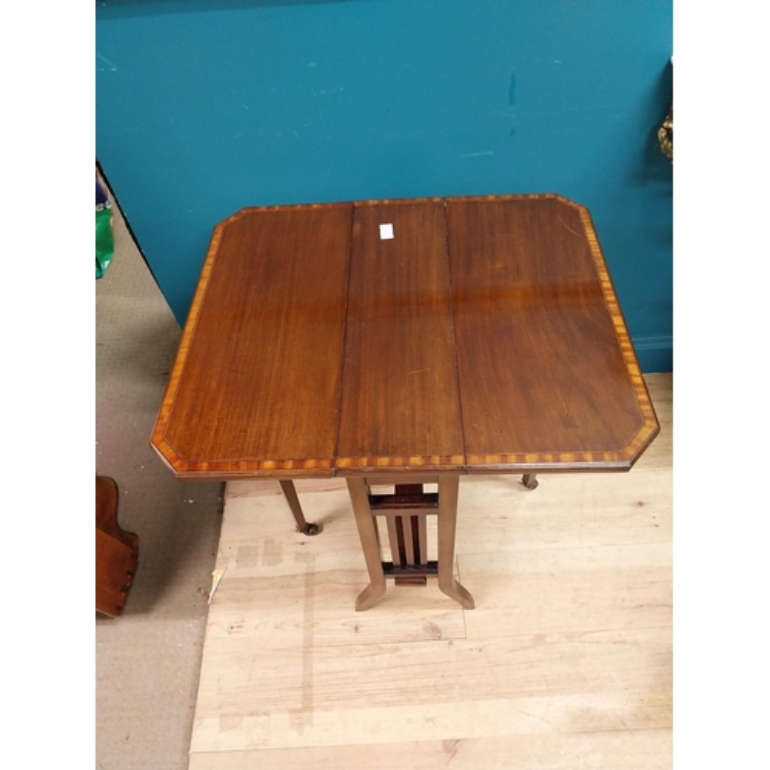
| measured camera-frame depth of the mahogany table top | 5.1 feet |
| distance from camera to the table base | 5.7 feet |
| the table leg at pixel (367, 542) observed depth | 5.6 feet |
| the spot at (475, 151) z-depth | 6.1 feet |
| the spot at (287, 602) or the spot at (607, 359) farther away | the spot at (287, 602) |
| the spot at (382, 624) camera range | 6.3 feet |
